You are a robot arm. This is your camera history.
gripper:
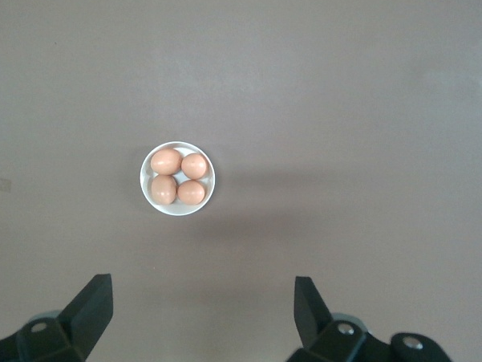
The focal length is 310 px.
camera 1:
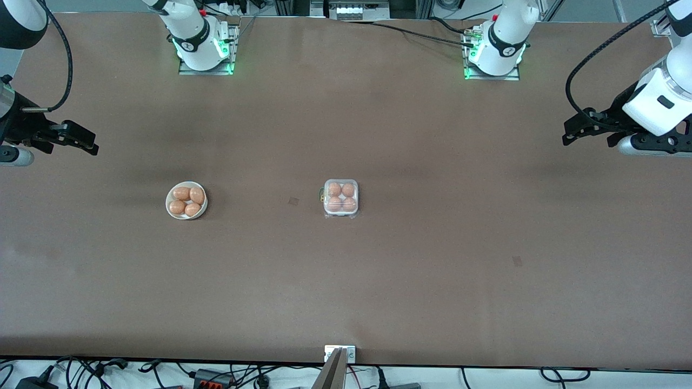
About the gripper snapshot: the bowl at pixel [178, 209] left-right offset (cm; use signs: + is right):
-7
